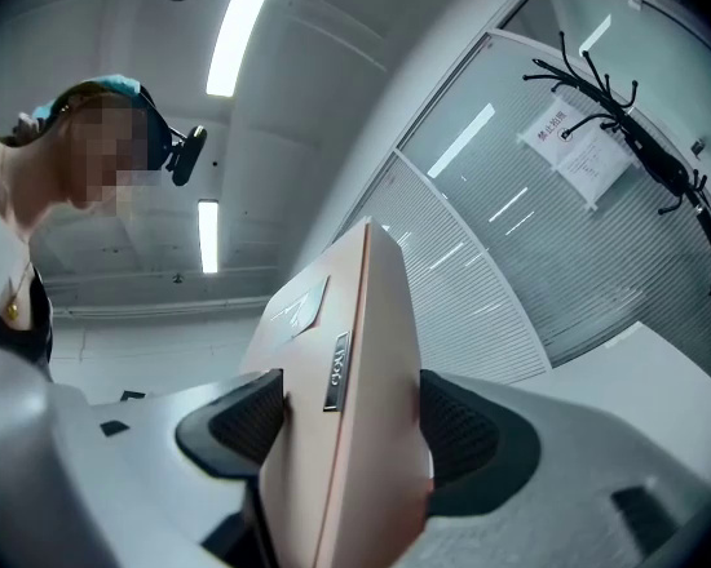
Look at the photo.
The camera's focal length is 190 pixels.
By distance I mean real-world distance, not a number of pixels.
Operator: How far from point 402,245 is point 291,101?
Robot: Roughly 6.5 ft
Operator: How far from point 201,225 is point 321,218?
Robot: Roughly 4.2 ft
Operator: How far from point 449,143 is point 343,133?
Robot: Roughly 4.0 ft
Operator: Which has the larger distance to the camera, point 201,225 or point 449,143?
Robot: Point 201,225
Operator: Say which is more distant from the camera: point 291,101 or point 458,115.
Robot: Point 291,101
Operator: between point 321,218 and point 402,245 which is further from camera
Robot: Point 321,218
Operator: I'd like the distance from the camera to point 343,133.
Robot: Roughly 5.5 ft
